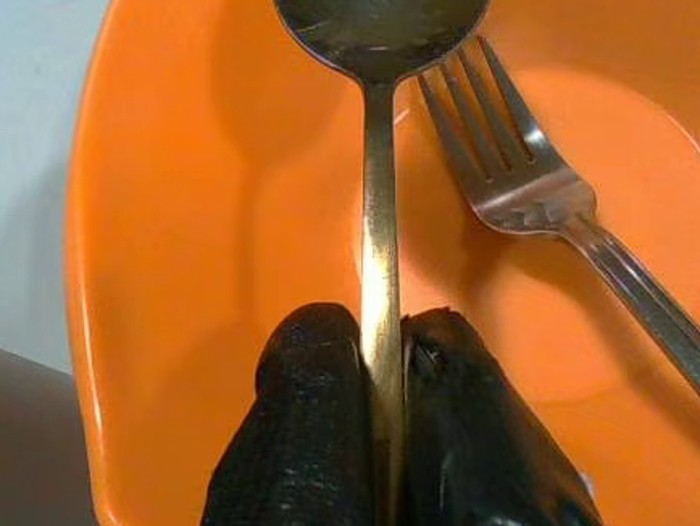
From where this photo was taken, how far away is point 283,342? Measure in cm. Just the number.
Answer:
8.7
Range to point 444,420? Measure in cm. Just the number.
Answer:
6.7
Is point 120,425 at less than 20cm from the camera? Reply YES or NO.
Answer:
YES
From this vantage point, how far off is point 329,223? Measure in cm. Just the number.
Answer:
16.2
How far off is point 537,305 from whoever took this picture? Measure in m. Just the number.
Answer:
0.156
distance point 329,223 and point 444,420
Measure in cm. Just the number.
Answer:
9.9
